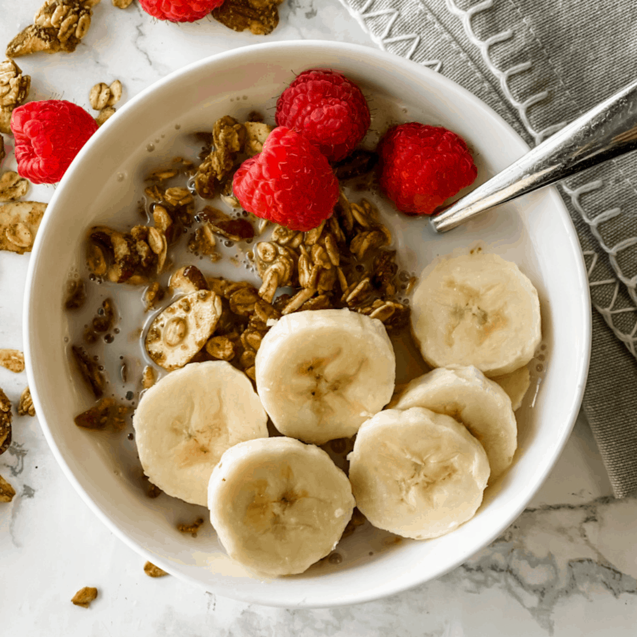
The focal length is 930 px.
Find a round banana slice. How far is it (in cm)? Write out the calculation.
Position in the image: (279, 505)
Edge pixels: (209, 486), (346, 523)
Size in pixels = sqrt((346 - 209)**2 + (523 - 486)**2) = 142 px
Physical size ~ 3.3 cm
Distance = focal length * physical size / size in pixels = 930 * 3.3 / 142 = 21.6 cm
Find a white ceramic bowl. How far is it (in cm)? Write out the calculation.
Position in the image: (502, 232)
Edge pixels: (32, 259), (586, 366)
Size in pixels = sqrt((586 - 32)**2 + (366 - 259)**2) = 564 px
Physical size ~ 13.7 cm
Distance = focal length * physical size / size in pixels = 930 * 13.7 / 564 = 22.6 cm
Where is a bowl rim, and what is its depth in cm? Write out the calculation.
Position in the image: (367, 54)
Edge pixels: (203, 586), (405, 58)
Size in pixels = sqrt((405 - 203)**2 + (586 - 58)**2) = 565 px
Physical size ~ 13.3 cm
Distance = focal length * physical size / size in pixels = 930 * 13.3 / 565 = 21.9 cm
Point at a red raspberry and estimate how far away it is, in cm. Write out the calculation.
Position in the image: (287, 182)
Edge pixels: (246, 159), (333, 207)
Size in pixels = sqrt((333 - 246)**2 + (207 - 159)**2) = 99 px
Physical size ~ 2.3 cm
Distance = focal length * physical size / size in pixels = 930 * 2.3 / 99 = 21.6 cm
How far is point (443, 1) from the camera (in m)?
0.23
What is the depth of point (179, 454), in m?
0.23
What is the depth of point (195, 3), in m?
0.23
